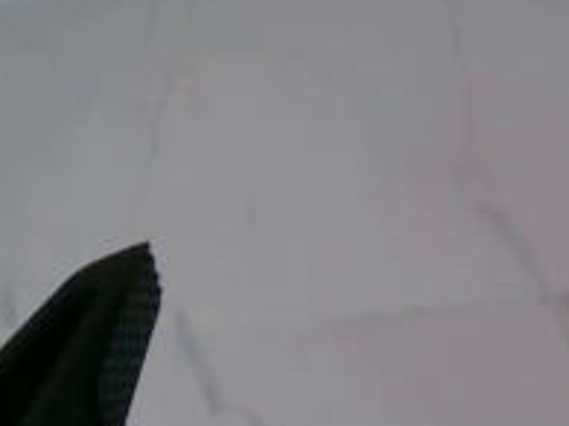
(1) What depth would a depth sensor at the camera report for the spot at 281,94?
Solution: roughly 128 centimeters
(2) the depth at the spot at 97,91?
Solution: roughly 158 centimeters
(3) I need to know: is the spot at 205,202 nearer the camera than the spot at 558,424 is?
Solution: nope
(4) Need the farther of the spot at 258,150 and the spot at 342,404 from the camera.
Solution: the spot at 258,150
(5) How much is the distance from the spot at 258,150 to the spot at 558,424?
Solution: roughly 58 centimeters
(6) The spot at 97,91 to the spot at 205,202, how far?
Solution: roughly 38 centimeters
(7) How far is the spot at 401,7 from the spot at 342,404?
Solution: roughly 51 centimeters
